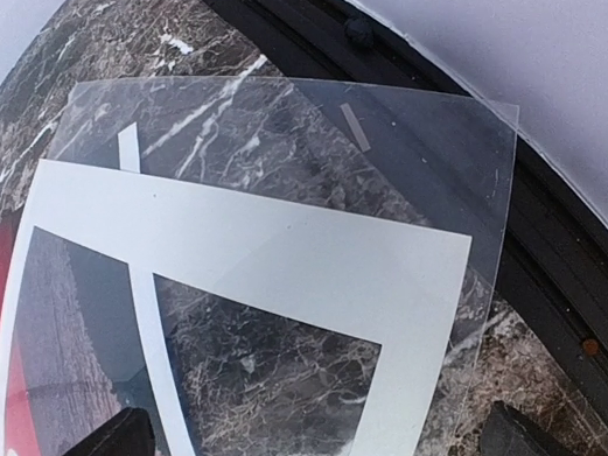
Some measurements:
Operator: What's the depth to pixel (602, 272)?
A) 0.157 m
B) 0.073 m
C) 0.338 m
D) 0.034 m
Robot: A) 0.157 m
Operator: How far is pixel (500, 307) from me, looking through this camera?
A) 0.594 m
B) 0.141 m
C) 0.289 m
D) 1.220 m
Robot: B) 0.141 m
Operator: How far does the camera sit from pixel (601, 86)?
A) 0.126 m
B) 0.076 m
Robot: A) 0.126 m
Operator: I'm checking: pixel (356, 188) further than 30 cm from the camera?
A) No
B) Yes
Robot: A) No
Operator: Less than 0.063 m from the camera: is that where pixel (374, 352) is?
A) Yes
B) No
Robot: B) No
